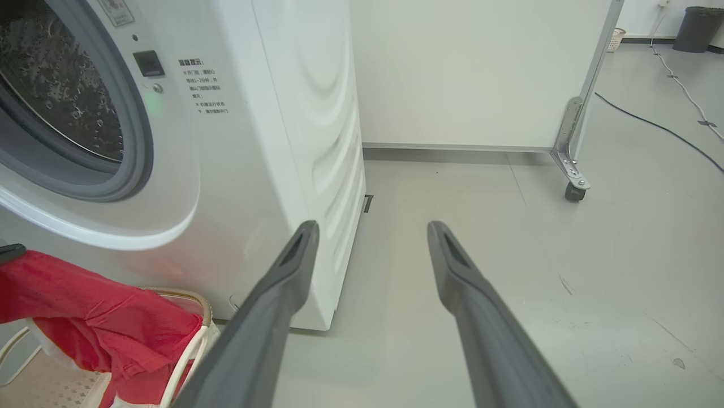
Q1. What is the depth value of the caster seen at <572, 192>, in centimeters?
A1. 75 centimeters

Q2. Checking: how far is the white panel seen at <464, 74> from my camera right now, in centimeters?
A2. 76 centimeters

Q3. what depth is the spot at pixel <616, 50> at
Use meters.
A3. 2.04 meters

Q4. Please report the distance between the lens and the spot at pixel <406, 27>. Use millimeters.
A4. 709 millimeters

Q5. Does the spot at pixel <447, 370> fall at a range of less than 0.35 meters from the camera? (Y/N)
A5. N

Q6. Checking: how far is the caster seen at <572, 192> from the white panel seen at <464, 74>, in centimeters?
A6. 44 centimeters

